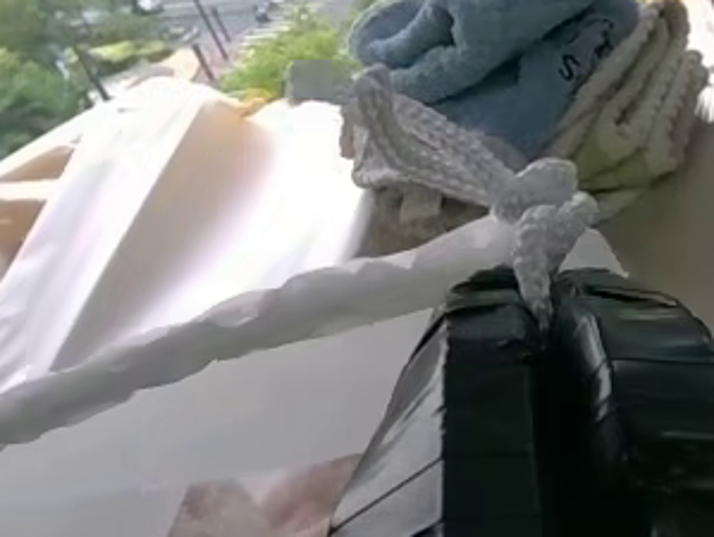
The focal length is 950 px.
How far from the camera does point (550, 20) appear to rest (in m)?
0.369

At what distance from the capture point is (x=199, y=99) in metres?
0.544

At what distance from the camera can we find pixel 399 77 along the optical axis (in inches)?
15.41

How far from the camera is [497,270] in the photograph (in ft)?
0.312

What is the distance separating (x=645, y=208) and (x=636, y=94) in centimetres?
4.9

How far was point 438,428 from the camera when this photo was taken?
0.065m

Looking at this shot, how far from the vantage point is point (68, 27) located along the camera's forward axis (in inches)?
39.26

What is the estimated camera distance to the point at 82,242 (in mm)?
500

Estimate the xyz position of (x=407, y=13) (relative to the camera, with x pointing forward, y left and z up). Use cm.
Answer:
(41.5, -2.3, 11.4)

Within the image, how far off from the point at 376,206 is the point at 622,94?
115mm

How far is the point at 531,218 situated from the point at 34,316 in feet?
1.352

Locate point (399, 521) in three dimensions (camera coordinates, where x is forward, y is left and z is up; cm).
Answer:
(6.1, -0.3, -1.6)

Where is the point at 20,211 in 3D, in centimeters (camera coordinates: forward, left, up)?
(56.6, 19.4, 3.3)

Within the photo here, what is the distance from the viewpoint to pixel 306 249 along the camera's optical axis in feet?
1.391

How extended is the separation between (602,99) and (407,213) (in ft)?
0.307

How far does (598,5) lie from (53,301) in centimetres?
29.4

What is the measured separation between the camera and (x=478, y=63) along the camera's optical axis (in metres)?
0.367
